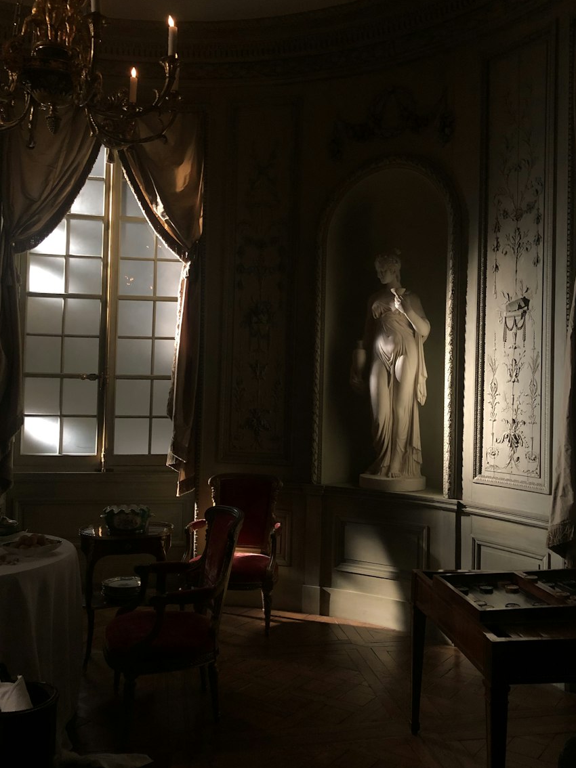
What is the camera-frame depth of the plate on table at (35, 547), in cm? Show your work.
Edges: (1, 547), (62, 544)
Real size across the view ≈ 26.4 cm
Apparent size = √((62 - 1)² + (547 - 544)²) = 61 px
Focal length ≈ 740 px
Depth = focal length × real size / apparent size = 740 × 26.4 / 61 = 320.3 cm
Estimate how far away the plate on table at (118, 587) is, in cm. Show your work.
Edges: (101, 591), (140, 587)
Real size across the view ≈ 19.5 cm
Apparent size = √((140 - 101)² + (591 - 587)²) = 39 px
Depth = focal length × real size / apparent size = 740 × 19.5 / 39 = 370.0 cm
